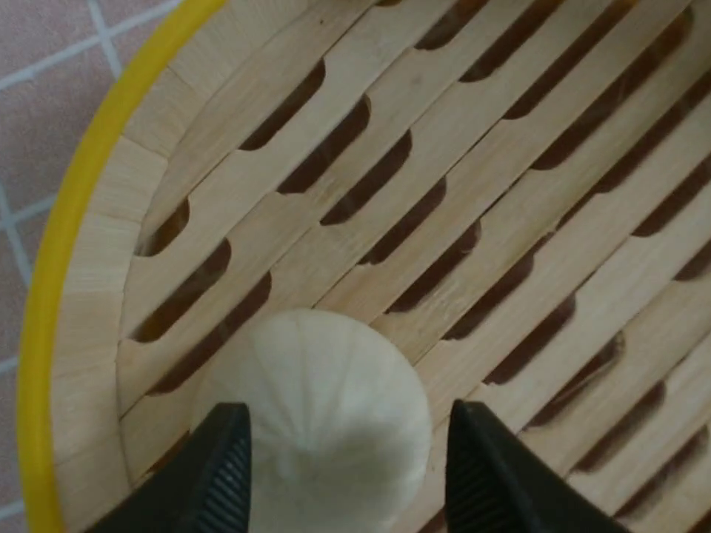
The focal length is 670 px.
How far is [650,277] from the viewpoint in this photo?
16.9cm

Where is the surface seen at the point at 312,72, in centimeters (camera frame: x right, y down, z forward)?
(-1.1, -5.0, 17.4)

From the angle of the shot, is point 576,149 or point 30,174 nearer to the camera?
point 576,149

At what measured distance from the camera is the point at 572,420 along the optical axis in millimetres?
167

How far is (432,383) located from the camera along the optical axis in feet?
0.551

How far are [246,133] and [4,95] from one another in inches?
3.54

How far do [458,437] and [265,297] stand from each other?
0.258 feet

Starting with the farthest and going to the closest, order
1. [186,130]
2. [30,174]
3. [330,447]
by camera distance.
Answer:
[30,174] > [186,130] > [330,447]

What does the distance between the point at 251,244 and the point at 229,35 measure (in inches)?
2.01

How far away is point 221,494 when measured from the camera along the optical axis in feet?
0.302

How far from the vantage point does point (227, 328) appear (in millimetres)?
170

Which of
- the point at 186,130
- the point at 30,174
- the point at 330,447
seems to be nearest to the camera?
the point at 330,447

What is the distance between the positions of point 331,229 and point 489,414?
76 mm

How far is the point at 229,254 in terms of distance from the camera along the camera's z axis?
0.567 feet

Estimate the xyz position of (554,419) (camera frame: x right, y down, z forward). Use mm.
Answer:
(49, 38, 167)

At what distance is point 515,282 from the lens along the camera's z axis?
0.170 metres

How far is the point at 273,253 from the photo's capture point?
6.77 inches

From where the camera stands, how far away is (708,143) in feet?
0.560

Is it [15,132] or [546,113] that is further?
[15,132]

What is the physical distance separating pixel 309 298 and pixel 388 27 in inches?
2.85

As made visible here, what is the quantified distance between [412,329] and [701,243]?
7.3 centimetres

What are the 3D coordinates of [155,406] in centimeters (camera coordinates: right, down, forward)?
(-5.1, 3.6, 16.7)

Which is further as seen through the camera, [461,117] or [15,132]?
[15,132]
